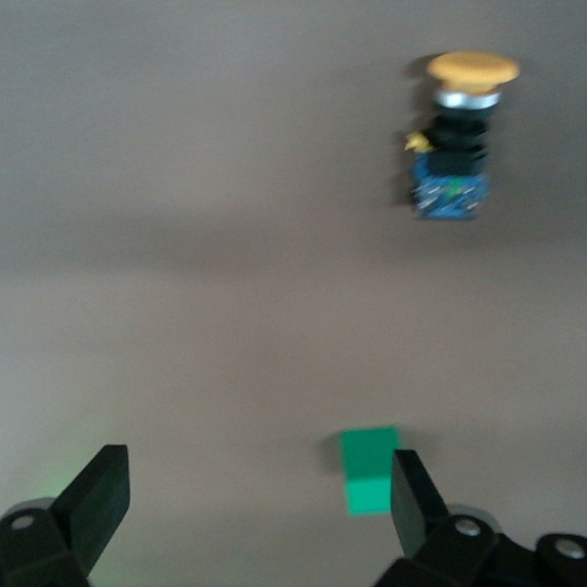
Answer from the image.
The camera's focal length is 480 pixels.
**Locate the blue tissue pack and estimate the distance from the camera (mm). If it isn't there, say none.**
none

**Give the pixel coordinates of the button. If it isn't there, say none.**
(457,133)

